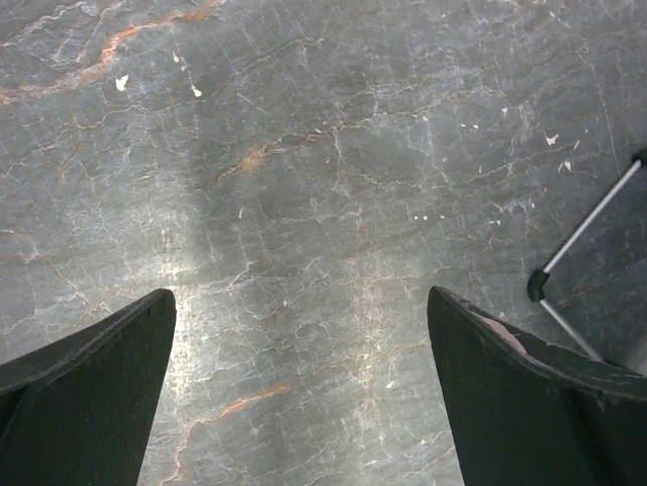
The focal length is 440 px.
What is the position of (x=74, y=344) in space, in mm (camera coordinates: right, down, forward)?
(-56, 23, 95)

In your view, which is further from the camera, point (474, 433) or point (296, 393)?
point (296, 393)

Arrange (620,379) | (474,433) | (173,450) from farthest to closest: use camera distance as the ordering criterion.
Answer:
(173,450), (474,433), (620,379)

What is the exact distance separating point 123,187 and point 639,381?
0.938 feet

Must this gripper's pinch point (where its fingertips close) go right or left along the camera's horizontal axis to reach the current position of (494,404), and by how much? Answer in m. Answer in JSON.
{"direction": "right", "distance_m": 0.047}

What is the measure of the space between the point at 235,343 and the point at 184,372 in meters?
0.041

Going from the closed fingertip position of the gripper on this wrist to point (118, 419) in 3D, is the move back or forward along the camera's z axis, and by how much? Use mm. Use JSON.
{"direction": "back", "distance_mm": 47}

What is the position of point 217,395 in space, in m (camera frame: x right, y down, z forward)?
(-0.077, 0.111, 0.315)

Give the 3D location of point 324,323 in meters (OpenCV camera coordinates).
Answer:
(0.000, 0.060, 0.325)

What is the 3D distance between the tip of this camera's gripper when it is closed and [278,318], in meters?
0.174

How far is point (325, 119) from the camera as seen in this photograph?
12.05 inches

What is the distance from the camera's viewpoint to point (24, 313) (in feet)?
0.923

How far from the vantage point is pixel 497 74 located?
1.076 feet

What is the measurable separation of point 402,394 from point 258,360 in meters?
0.118

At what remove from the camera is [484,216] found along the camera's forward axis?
340mm

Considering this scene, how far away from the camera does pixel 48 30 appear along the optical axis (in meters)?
0.264

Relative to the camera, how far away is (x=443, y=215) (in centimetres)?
33.3

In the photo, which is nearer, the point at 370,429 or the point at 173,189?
the point at 173,189

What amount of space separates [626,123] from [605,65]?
49mm

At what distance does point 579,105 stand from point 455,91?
0.105 metres

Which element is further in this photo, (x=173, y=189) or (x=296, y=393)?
(x=296, y=393)

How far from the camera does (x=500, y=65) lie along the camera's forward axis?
1.075ft

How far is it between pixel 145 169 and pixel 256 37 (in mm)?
115

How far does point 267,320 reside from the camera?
1.036ft

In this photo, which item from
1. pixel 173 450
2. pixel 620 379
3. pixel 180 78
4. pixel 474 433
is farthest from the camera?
pixel 173 450

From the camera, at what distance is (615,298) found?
0.374m

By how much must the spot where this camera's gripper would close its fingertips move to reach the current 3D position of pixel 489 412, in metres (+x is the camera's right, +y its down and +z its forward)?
(0.047, 0.020, -0.047)
